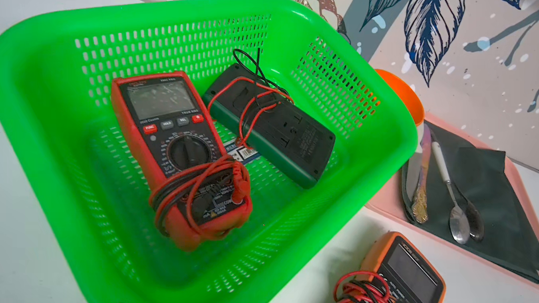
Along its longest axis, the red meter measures 17.1 centimeters.
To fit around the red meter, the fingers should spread 7.4 centimeters.
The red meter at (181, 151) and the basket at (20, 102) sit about 11.2 centimeters from each other.
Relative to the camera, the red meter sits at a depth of 24.5 centimeters.
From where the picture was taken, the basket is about 17.5 centimeters away.
